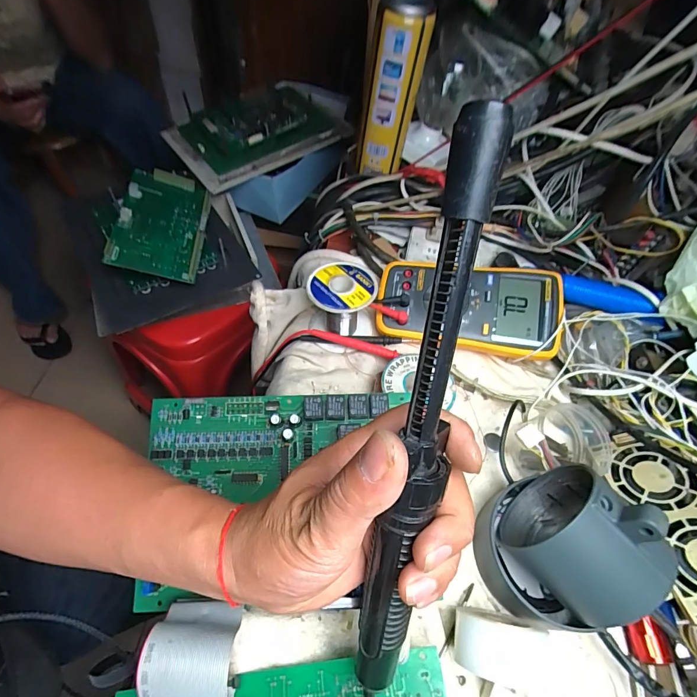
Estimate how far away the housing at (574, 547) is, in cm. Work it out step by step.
Edge pixels: (473, 555), (676, 555)
Physical size ≈ 14.2 cm
Apparent size = 676 - 473 = 203 px
Focal length ≈ 400 px
Depth = focal length · physical size / apparent size = 400 · 14.2 / 203 = 28.0 cm
